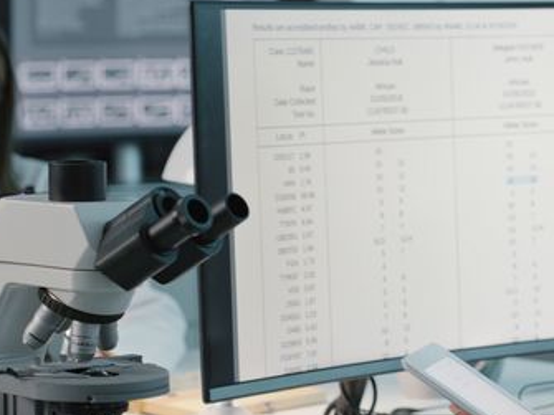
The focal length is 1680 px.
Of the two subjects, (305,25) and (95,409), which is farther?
(305,25)

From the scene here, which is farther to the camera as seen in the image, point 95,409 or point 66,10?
point 66,10

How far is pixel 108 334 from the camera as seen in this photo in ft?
5.06

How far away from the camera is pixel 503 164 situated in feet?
6.03

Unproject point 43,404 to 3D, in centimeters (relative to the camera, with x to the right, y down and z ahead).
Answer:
(-20, 17, 148)

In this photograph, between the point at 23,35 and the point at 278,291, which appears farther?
the point at 23,35

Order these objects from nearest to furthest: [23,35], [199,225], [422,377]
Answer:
[199,225] → [422,377] → [23,35]

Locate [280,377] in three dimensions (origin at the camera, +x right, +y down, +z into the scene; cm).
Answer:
(0, 17, 171)

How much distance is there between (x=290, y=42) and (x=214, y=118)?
0.12 m

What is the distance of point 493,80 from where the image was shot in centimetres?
184

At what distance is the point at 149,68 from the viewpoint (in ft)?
13.0

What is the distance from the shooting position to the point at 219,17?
5.42 ft

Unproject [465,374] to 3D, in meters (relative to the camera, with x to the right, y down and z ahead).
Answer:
(0.18, 0.16, 1.62)

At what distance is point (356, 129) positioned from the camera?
5.74ft

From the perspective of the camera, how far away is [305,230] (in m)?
1.72

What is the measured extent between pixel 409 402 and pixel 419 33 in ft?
1.61

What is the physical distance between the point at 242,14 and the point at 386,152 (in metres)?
0.22

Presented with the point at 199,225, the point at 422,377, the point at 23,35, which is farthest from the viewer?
the point at 23,35

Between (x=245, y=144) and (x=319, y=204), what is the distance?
0.36 feet

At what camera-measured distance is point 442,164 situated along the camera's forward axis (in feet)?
5.91

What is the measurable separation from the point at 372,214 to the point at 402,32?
0.20m

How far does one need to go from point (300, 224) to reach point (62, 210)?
14.1 inches

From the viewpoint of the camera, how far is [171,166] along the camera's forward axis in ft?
6.26
